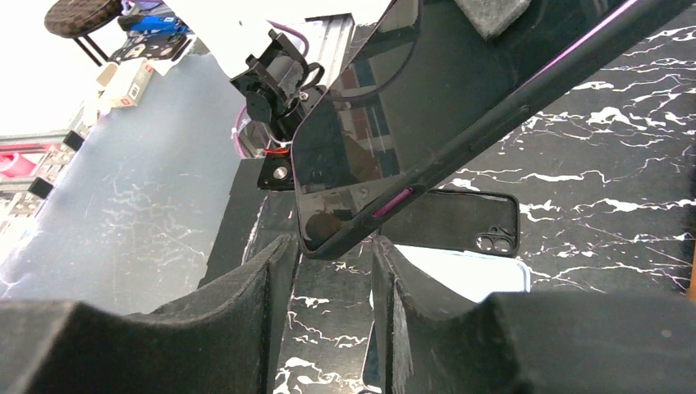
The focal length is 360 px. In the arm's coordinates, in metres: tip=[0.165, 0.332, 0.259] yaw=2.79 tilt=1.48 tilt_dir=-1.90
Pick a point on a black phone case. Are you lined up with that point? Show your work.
Black phone case: pixel (636, 20)
Spot straight below the gripper: (329, 242)
Gap right in the picture ~ 0.087 m
Gap up in the picture ~ 0.000 m
Picture right, in the arm's axes = (cos(yaw), sin(yaw)) = (cos(2.79), sin(2.79)) = (-0.939, 0.344)
Picture up, in the arm's axes = (-sin(yaw), cos(yaw)) = (-0.344, -0.939)
Move = gap right * picture right + gap up * picture up = 0.087 * (-0.939, 0.344) + 0.000 * (-0.344, -0.939) = (-0.082, 0.030) m
New position = tip + move = (0.165, 0.332) + (-0.082, 0.030) = (0.083, 0.362) m
Distance to move = sqrt((-0.082)**2 + 0.030**2) = 0.087 m
Lined up (within 0.02 m)? 0.087 >= 0.02, so no
